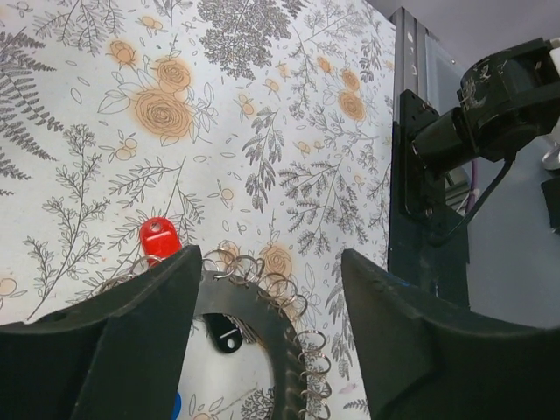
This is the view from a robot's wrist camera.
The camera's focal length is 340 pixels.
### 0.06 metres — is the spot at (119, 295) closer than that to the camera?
No

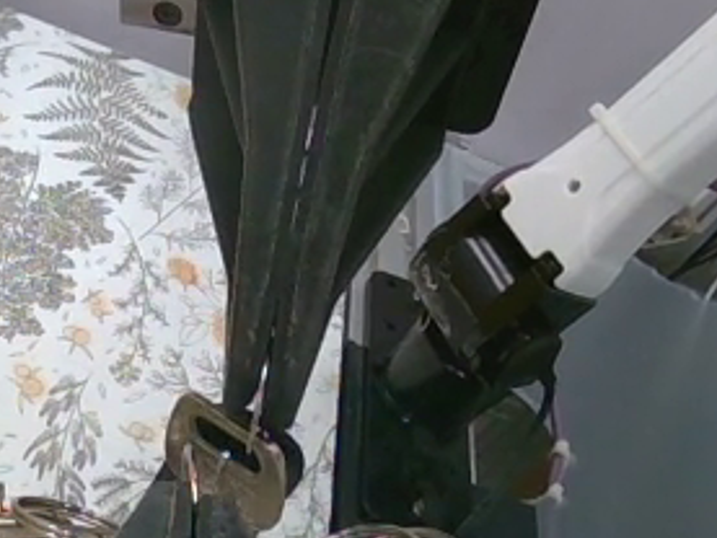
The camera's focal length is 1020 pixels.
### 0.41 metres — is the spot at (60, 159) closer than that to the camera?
No

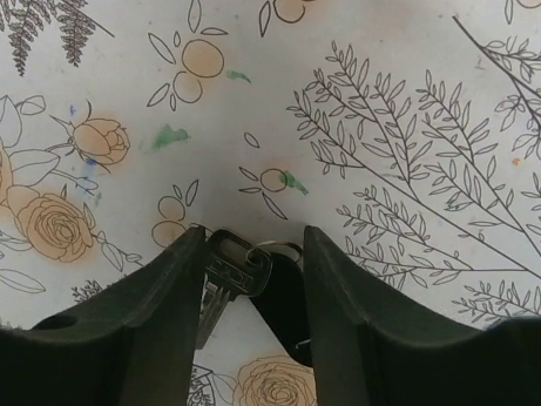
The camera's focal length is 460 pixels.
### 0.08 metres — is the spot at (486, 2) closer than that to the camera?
No

